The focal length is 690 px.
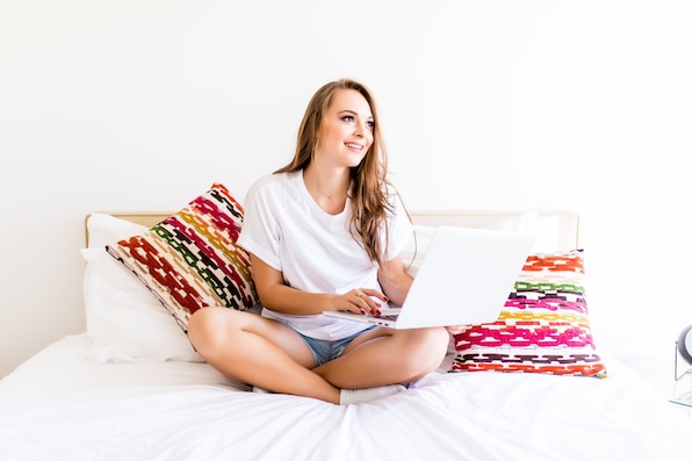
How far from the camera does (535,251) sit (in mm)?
2045

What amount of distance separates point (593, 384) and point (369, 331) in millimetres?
533

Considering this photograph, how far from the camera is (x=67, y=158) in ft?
7.24

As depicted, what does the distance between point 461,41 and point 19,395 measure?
1.62 metres

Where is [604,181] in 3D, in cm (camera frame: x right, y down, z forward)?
(86, -16, 231)

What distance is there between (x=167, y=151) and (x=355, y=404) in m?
1.13

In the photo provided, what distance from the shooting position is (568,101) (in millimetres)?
2272

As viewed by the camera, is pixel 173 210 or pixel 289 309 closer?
pixel 289 309

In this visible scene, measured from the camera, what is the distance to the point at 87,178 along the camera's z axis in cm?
222

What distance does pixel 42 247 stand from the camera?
2.23 meters

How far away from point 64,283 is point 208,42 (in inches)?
35.7

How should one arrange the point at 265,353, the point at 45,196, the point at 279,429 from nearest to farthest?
the point at 279,429 < the point at 265,353 < the point at 45,196

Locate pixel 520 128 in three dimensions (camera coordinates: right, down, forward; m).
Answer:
(0.57, -0.34, 2.27)

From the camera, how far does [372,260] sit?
1.73 meters

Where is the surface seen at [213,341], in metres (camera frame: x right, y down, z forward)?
(-0.28, 0.24, 1.49)

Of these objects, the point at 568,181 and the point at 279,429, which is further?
the point at 568,181

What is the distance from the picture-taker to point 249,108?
7.30 feet

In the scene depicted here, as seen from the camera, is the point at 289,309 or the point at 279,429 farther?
the point at 289,309

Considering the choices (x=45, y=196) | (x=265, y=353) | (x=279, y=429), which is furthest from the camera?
(x=45, y=196)

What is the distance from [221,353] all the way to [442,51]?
1.26 m

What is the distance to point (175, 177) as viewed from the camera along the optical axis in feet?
7.33

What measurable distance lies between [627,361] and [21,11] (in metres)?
2.28

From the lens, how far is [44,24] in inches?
84.8
